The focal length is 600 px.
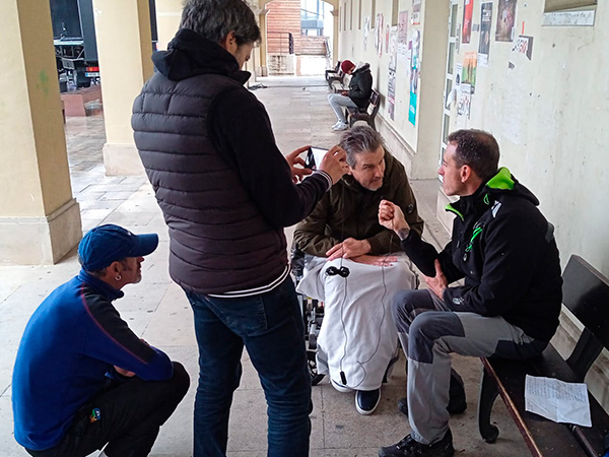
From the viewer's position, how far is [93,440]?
6.87ft

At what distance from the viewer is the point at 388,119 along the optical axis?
31.1 ft

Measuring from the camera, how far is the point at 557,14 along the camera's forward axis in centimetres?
304

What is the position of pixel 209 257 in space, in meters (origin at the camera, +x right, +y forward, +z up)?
(-0.29, 1.83, -0.09)

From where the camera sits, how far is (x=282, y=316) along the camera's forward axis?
192 cm

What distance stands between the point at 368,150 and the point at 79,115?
1286 cm

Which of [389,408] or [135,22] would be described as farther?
[135,22]

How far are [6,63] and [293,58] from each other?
93.6 feet

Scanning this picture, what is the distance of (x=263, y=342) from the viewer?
192cm

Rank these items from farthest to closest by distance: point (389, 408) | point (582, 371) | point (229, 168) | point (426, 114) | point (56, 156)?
point (426, 114), point (56, 156), point (389, 408), point (582, 371), point (229, 168)

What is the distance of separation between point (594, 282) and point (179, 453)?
6.07 feet

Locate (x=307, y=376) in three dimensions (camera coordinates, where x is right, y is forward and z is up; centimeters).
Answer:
(1, 204, -50)

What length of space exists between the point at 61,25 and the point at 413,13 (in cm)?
1486

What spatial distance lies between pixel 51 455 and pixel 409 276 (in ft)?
5.33

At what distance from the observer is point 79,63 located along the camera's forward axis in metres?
18.2

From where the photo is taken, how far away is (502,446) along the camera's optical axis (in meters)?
2.54

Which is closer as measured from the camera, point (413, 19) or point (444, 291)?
point (444, 291)

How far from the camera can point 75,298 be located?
197 centimetres

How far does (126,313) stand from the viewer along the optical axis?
386 centimetres

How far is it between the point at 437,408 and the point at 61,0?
19292 mm

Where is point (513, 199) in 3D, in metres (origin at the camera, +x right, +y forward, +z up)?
(0.78, 2.23, 0.11)

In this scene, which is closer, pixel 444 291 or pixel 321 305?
pixel 444 291

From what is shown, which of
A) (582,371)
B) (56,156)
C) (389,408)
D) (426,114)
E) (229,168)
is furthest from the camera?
(426,114)
